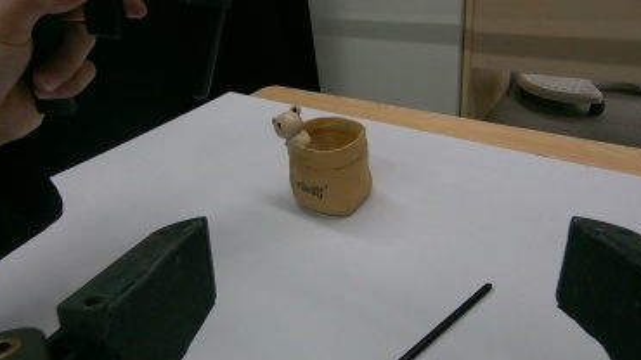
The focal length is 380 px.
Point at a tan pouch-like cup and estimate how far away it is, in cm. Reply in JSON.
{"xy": [330, 163], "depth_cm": 34.0}
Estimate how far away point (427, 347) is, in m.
0.26
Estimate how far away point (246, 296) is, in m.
0.31
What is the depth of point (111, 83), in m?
1.14
